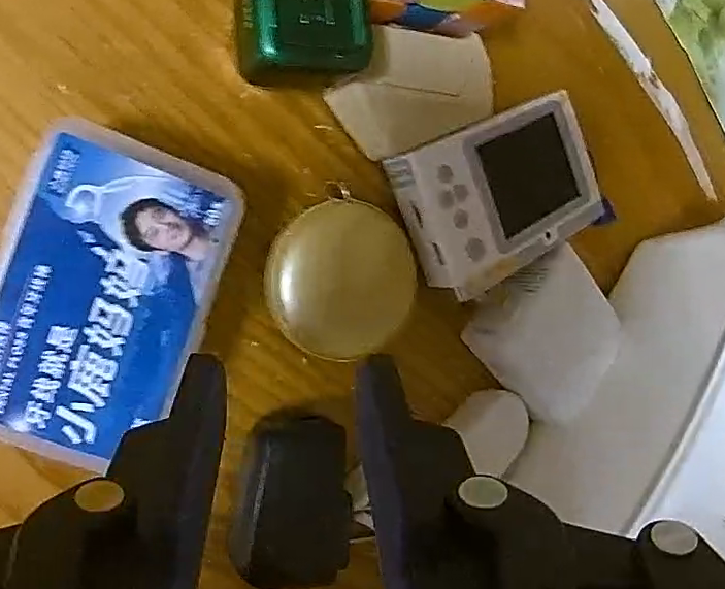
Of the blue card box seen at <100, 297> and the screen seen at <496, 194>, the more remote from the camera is the screen.
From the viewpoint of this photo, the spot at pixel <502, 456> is 0.241m away.
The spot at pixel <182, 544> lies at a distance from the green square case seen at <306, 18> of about 0.145m.
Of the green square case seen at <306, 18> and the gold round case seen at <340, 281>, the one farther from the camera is the gold round case.
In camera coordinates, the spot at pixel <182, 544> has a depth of 0.074m.
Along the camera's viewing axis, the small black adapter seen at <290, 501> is 0.193m out.
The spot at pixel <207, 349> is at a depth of 0.201m.
